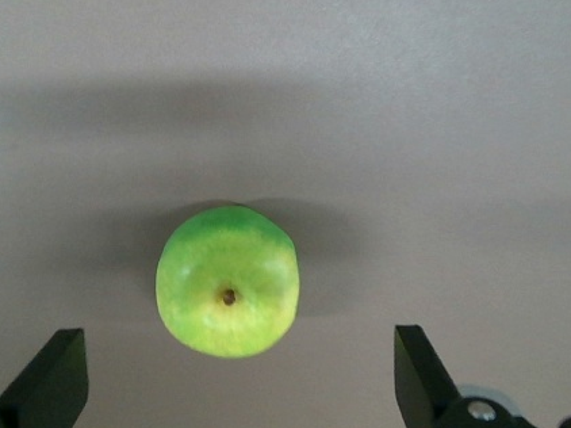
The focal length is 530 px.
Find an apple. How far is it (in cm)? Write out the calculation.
Position in the image: (227, 271)
Edges: (227, 206), (227, 356)
Span in the image = 356 - 206 = 150 px
True span ≈ 7.9 cm
Distance = focal length × true span / span in the image = 530 × 7.9 / 150 = 27.9 cm
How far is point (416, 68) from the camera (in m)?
0.310
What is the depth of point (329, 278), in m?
0.329
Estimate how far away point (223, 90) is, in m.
0.314
